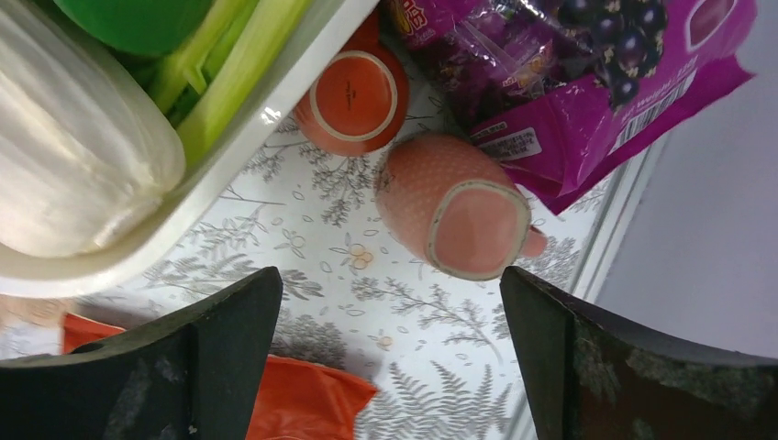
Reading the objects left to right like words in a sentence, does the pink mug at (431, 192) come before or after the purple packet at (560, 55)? before
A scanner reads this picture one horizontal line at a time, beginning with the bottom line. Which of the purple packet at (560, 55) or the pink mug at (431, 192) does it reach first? the pink mug
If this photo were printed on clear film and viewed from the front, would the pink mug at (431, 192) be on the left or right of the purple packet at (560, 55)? left
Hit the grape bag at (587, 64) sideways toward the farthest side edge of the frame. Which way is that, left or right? left
